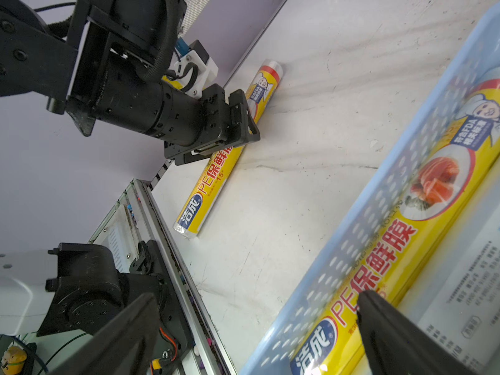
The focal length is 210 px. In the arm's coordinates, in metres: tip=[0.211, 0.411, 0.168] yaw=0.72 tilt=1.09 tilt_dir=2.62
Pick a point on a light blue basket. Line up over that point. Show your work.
Light blue basket: at (489, 43)
Spot straight below the gripper: (327, 310)
Error right in the image ≈ 0.163 m
Error up in the image ≈ 0.168 m
Image right, in the arm's axes = (cos(yaw), sin(yaw)) = (cos(0.72), sin(0.72)) = (0.752, 0.659)
Image up, in the arm's axes = (-sin(yaw), cos(yaw)) = (-0.659, 0.752)
Move = error right · image right + error up · image up = 0.163 · (0.752, 0.659) + 0.168 · (-0.659, 0.752) = (0.012, 0.234) m
Target = tip + move = (0.211, 0.411) + (0.012, 0.234) = (0.223, 0.645) m
Distance to move = √(0.012² + 0.234²) = 0.234 m
Lined up before moving (within 0.02 m)? 0.234 ≥ 0.02, so no
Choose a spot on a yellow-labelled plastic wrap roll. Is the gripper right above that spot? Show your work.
Yellow-labelled plastic wrap roll: at (393, 257)
Spot straight below the gripper: (327, 310)
Error right in the image ≈ 0.059 m
Error up in the image ≈ 0.034 m
Image right, in the arm's axes = (cos(yaw), sin(yaw)) = (cos(0.72), sin(0.72)) = (0.752, 0.659)
Image up, in the arm's axes = (-sin(yaw), cos(yaw)) = (-0.659, 0.752)
Move = error right · image right + error up · image up = 0.059 · (0.752, 0.659) + 0.034 · (-0.659, 0.752) = (0.022, 0.064) m
Target = tip + move = (0.211, 0.411) + (0.022, 0.064) = (0.233, 0.475) m
Distance to move = √(0.022² + 0.064²) = 0.068 m
Lined up (within 0.02 m)? 0.068 ≥ 0.02, so no
